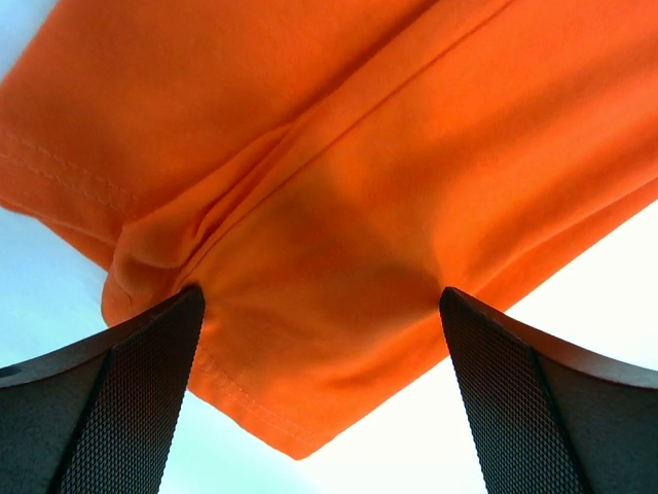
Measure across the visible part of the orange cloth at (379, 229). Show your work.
Real size ≈ 20.5 cm
Edge pixels: (50, 229), (614, 229)
Size in the image = 614 − 50 = 564 px
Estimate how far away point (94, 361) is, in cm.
8.2
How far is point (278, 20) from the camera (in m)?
0.107
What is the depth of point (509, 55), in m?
0.121
